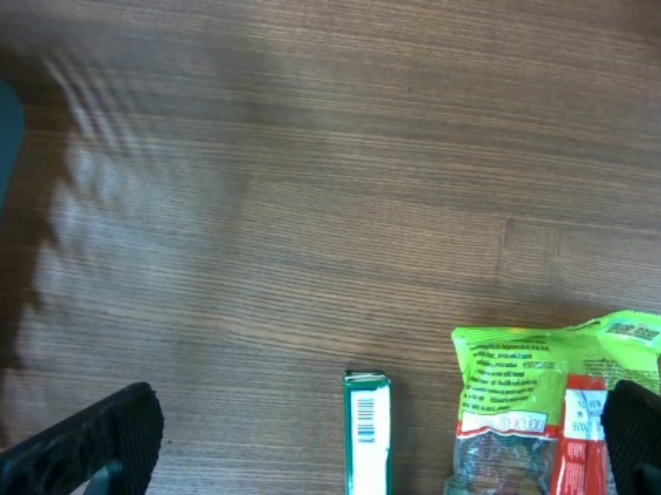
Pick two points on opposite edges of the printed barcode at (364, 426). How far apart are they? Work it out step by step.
Physical size ≈ 2.2 cm
Edge pixels: (364, 399), (364, 443)
Apparent size = 443 - 399 = 44 px
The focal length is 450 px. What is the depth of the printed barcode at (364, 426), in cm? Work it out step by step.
Distance = focal length * physical size / apparent size = 450 * 2.2 / 44 = 22.5 cm
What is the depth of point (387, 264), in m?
0.276
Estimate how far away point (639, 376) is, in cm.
26.1
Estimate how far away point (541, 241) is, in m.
0.288
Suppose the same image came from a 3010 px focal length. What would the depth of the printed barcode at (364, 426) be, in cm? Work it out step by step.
Distance = focal length * physical size / apparent size = 3010 * 2.2 / 44 = 150.5 cm
